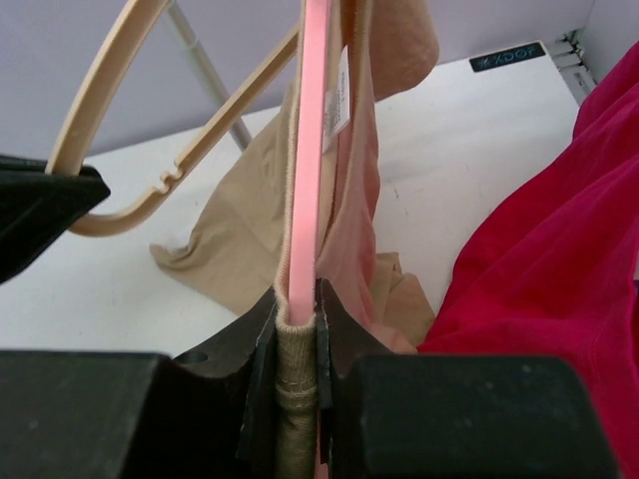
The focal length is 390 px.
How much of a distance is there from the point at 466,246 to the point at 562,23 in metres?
0.453

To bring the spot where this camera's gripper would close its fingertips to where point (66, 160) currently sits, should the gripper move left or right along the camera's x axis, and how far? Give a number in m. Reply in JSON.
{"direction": "left", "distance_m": 0.140}

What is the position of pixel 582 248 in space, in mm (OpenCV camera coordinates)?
(174, 2, 257)

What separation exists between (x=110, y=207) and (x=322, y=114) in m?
0.679

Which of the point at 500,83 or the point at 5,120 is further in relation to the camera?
the point at 5,120

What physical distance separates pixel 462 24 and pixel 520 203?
14.26 inches

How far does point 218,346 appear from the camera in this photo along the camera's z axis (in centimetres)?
8.3

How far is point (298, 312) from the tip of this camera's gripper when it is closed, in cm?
4.3

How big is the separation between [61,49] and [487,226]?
64.2cm

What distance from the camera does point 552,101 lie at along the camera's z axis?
56.7 centimetres

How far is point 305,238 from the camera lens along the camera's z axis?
108mm

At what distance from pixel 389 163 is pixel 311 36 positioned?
48.8 centimetres

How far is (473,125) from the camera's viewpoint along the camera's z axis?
580mm

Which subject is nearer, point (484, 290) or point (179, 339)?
point (484, 290)

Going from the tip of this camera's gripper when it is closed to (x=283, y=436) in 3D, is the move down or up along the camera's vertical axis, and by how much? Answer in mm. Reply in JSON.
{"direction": "down", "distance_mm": 33}

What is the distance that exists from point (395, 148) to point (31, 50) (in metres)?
0.557

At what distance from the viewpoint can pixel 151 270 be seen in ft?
1.970

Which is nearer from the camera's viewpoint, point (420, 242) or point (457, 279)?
point (457, 279)

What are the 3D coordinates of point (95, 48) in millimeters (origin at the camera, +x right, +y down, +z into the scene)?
(-336, -295, 578)

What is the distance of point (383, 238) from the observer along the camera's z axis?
534 mm

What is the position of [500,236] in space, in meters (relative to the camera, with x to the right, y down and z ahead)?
(0.183, -0.009, 0.394)

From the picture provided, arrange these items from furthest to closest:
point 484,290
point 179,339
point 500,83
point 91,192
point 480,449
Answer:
point 500,83 > point 179,339 > point 484,290 > point 91,192 > point 480,449

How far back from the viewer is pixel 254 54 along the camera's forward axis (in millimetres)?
614

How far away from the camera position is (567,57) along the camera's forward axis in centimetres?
61.6

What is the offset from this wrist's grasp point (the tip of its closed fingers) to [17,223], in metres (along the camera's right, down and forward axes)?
(-0.162, -0.029, 0.066)

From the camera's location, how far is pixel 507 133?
0.561 meters

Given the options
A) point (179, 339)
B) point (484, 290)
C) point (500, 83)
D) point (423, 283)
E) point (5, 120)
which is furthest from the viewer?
point (5, 120)
